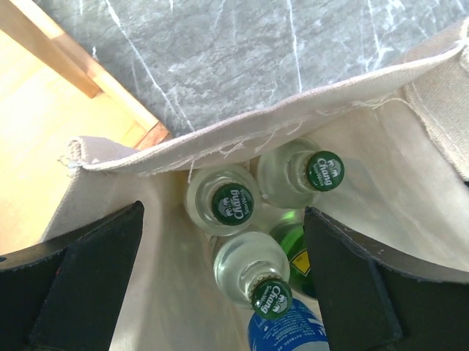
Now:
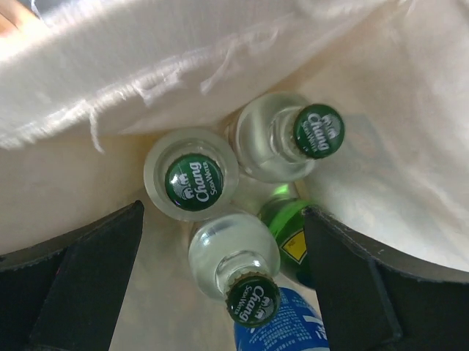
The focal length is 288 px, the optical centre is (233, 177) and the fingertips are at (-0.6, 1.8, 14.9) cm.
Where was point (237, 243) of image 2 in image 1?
[256, 255]
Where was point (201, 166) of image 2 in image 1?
[239, 193]
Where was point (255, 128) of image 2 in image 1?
[275, 165]
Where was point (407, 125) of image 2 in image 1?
[388, 171]
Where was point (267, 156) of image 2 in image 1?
[283, 186]
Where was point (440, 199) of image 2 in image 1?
[416, 226]
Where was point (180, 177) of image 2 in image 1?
[223, 200]
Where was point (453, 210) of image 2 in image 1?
[425, 235]
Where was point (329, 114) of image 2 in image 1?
[333, 159]
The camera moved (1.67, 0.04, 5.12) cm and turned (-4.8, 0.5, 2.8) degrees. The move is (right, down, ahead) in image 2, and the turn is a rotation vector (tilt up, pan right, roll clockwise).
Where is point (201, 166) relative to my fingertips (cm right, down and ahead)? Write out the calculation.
Match in image 1: (239, 193)
Lens distortion: small
Corrected for the turn = (239, 193) rotated by (4.8, -0.5, -2.8) degrees = (237, 169)
Parallax in x = 237 - 201 = 36 px
Pixels from centre = 237 - 233 = 4 px
Depth = (focal length · move right - pixels from centre · move ahead) / parallax = (288 · 1.67 - 4 · 5.12) / 36 = (480.96 - 20.48) / 36 = 460.48 / 36 = 12.8 cm
Right of the camera = (x - centre x) · depth / focal length = (201 - 233) · 12.8 / 288 = -1.4 cm
Down from the camera = (y - centre y) · depth / focal length = (166 - 177) · 12.8 / 288 = -0.5 cm
Offset = (right, down, depth) - fingertips = (-1.4, -0.5, 12.8) - (-0.6, 1.8, 14.9) = (-0.8, -2.3, -2.1) cm
Between the fingers? no
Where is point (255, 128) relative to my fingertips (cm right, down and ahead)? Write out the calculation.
Match in image 1: (275, 165)
Lens distortion: small
Corrected for the turn = (275, 165) rotated by (4.8, -0.5, -2.8) degrees = (272, 139)
Parallax in x = 272 - 255 = 17 px
Pixels from centre = 272 - 233 = 39 px
Depth = (focal length · move right - pixels from centre · move ahead) / parallax = (288 · 1.67 - 39 · 5.12) / 17 = (480.96 - 199.68) / 17 = 281.28 / 17 = 16.5 cm
Right of the camera = (x - centre x) · depth / focal length = (255 - 233) · 16.5 / 288 = 1.3 cm
Down from the camera = (y - centre y) · depth / focal length = (128 - 177) · 16.5 / 288 = -2.8 cm
Offset = (right, down, depth) - fingertips = (1.3, -2.8, 16.5) - (-0.6, 1.8, 14.9) = (1.9, -4.6, 1.6) cm
Between the fingers? no
